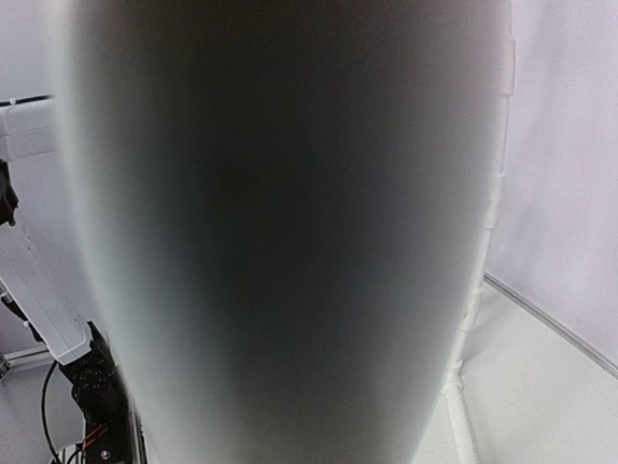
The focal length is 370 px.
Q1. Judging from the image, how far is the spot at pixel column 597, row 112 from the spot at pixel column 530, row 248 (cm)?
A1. That's roughly 30.0 cm.

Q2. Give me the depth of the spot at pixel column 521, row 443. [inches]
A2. It's about 15.4 in away.

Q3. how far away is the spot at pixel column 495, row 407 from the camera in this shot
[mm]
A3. 453 mm from the camera.

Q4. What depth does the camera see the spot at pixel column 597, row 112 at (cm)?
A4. 44.8 cm.

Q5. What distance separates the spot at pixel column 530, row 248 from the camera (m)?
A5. Maybe 0.651 m.

